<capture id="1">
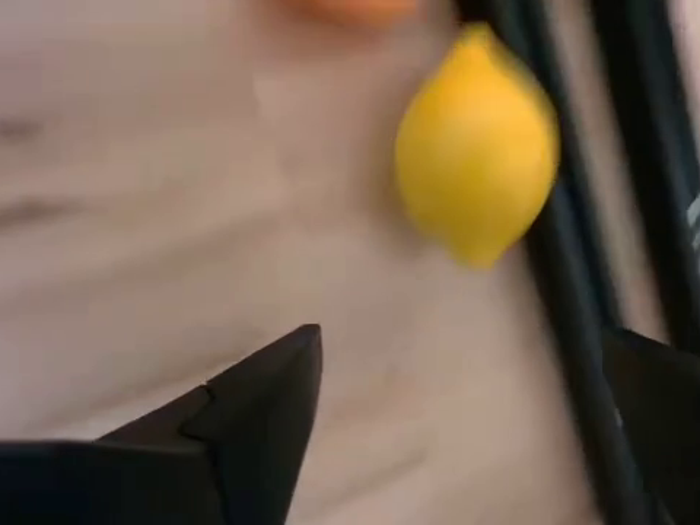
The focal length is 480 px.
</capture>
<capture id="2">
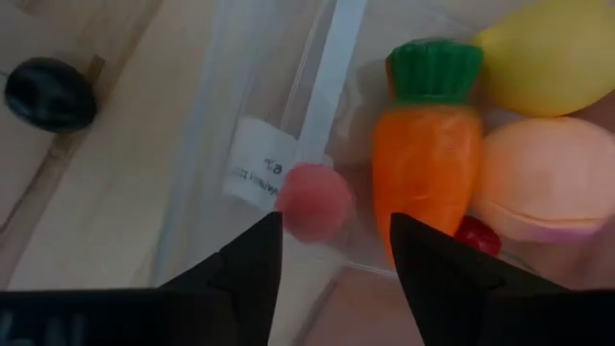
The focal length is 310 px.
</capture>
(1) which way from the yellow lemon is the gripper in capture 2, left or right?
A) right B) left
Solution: B) left
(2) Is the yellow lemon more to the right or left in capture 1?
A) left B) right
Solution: B) right
